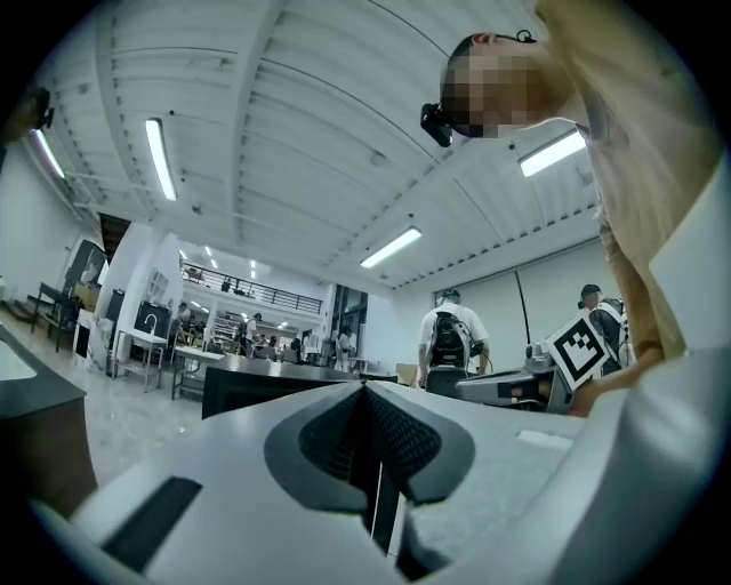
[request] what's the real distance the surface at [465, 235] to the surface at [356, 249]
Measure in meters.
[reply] 1.7 m
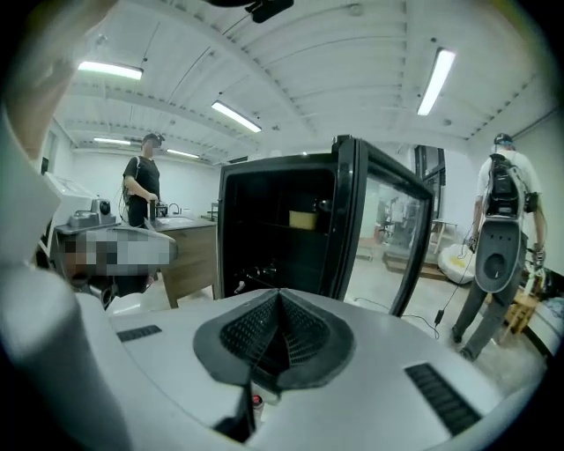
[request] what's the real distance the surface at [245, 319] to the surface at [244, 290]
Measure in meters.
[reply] 0.5 m
